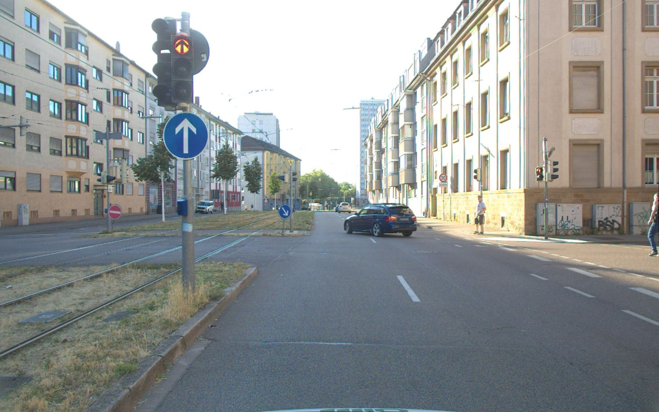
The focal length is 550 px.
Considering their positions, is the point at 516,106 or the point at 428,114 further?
the point at 428,114

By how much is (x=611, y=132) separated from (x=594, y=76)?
2.55m

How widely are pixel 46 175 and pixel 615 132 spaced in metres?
38.0

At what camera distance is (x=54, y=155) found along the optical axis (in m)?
43.0

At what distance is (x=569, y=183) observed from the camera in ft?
82.7

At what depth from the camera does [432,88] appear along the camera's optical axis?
148ft

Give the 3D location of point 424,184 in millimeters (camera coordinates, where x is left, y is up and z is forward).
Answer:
(-7868, 1508, 48731)

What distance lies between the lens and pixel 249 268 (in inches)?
453

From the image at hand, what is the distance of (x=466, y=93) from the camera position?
3484cm

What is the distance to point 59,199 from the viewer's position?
43.4 meters

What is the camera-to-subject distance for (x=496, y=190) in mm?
28884

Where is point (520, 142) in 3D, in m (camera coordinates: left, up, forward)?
(-8.64, 2.65, 25.85)

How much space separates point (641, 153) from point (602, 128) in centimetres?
210

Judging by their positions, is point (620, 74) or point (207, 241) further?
point (620, 74)

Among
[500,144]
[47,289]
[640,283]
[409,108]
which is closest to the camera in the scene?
[47,289]

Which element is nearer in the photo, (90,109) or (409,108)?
(90,109)

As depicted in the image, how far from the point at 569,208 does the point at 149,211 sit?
50.8m

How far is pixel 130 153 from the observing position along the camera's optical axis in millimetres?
59086

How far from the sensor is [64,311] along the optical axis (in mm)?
7374

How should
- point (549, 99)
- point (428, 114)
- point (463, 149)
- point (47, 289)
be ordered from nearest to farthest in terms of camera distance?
1. point (47, 289)
2. point (549, 99)
3. point (463, 149)
4. point (428, 114)

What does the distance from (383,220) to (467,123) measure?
44.7 ft

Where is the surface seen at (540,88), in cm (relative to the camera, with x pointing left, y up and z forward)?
(-932, 496, 2516)

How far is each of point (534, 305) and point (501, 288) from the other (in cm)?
168
